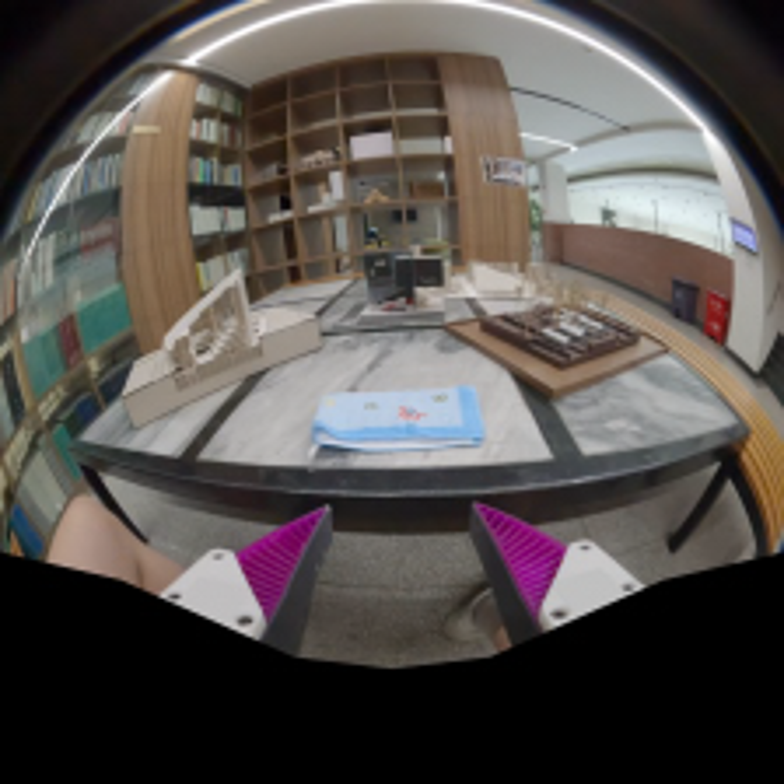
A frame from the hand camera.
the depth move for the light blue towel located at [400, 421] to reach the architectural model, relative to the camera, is farther
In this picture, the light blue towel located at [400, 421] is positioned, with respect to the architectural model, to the right.
